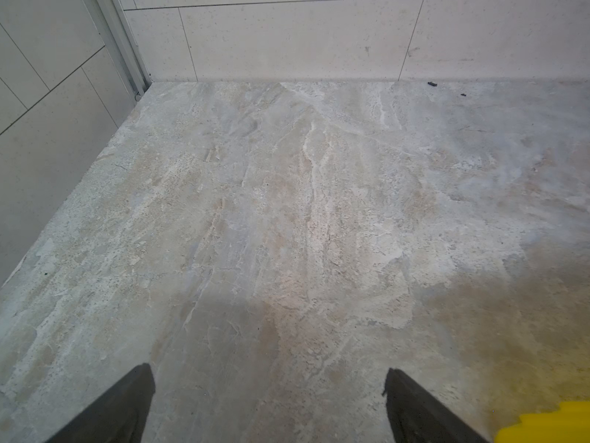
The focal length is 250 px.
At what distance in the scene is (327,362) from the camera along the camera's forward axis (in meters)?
0.152

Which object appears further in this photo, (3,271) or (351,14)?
(351,14)

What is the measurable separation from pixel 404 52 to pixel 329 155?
200mm

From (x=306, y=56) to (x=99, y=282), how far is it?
35.4cm

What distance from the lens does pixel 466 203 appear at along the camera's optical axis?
22.6cm

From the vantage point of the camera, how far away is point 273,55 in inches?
14.01

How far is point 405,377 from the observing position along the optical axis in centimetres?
8.9

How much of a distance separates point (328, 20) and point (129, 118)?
0.278 meters

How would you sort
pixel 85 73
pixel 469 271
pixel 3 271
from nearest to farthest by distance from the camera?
pixel 469 271 < pixel 3 271 < pixel 85 73

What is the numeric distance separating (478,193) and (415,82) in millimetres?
179

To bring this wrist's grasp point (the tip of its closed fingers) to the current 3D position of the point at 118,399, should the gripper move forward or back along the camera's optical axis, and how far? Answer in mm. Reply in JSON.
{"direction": "back", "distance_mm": 28}

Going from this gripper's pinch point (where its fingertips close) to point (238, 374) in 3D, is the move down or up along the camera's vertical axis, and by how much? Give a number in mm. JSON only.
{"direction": "down", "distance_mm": 33}

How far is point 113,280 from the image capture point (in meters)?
0.177

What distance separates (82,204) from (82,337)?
0.127m

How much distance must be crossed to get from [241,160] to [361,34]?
0.231 metres

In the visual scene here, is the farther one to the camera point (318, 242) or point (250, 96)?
point (250, 96)

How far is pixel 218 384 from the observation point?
14.3 centimetres

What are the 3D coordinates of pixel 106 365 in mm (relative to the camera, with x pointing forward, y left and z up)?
(145, 121, -86)

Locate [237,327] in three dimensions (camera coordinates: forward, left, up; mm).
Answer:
(162, 39, -67)

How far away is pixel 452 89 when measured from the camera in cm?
32.8

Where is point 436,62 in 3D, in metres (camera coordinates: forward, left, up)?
(0.354, -0.183, 0.195)

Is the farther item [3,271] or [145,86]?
[145,86]

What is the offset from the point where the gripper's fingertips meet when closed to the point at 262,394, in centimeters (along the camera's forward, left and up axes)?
(4.9, 1.0, -4.1)

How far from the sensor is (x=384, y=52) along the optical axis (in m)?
0.348

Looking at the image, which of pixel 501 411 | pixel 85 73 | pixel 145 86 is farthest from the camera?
pixel 145 86

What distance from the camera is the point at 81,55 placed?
29.4cm

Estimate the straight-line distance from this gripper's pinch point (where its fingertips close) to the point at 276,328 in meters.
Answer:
0.072
